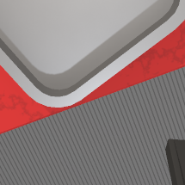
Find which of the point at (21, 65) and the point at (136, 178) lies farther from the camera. point at (136, 178)
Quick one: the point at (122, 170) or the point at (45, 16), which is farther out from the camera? point at (122, 170)
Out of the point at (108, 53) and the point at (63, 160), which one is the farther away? point at (63, 160)
